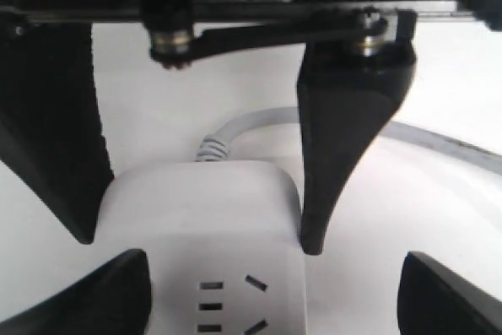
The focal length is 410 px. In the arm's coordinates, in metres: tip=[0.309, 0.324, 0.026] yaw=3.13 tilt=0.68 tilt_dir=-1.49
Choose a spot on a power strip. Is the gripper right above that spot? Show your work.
Power strip: at (212, 219)
Where the gripper would land: (275, 303)
Error right in the picture ≈ -0.021 m
Error up in the picture ≈ 0.027 m
Picture right, in the arm's axes = (cos(yaw), sin(yaw)) = (cos(3.13), sin(3.13)) = (-1.000, 0.012)
Picture up, in the arm's axes = (-sin(yaw), cos(yaw)) = (-0.012, -1.000)
Move = error right * picture right + error up * picture up = -0.021 * (-1.000, 0.012) + 0.027 * (-0.012, -1.000) = (0.021, -0.027) m
Goal = tip + move = (0.309, 0.324) + (0.021, -0.027) = (0.330, 0.297) m
Length of the move = sqrt(0.021^2 + (-0.027)^2) = 0.034 m
Lined up (within 0.02 m)? 0.034 >= 0.02, so no
